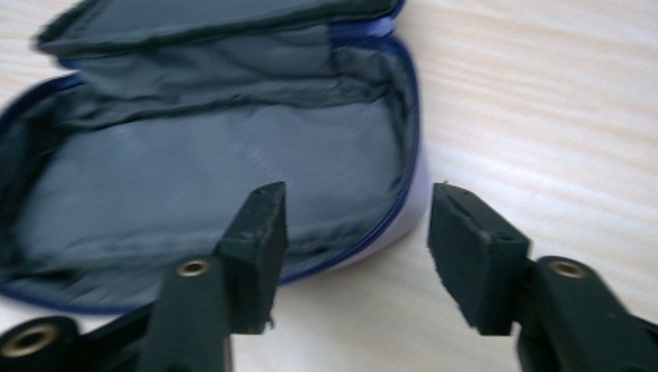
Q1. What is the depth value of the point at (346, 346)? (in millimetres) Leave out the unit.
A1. 151

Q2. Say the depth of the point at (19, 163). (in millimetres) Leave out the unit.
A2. 195

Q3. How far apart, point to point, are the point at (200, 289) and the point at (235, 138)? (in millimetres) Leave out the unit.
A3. 144

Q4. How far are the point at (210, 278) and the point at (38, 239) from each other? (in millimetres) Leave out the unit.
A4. 175

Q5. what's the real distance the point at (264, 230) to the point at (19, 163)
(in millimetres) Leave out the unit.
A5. 205

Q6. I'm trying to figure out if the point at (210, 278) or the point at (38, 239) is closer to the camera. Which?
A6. point at (210, 278)

